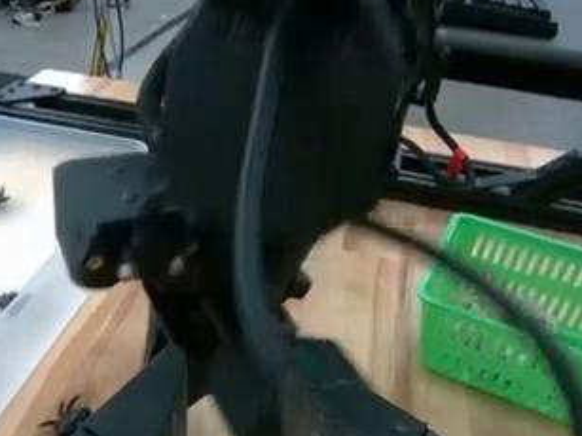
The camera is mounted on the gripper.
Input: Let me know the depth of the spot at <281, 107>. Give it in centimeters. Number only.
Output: 15.7
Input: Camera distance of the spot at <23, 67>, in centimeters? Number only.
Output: 310.6
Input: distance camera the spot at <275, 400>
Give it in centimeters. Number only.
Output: 19.0
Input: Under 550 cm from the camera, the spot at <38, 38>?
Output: Yes
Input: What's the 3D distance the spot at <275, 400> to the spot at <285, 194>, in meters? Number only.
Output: 0.069
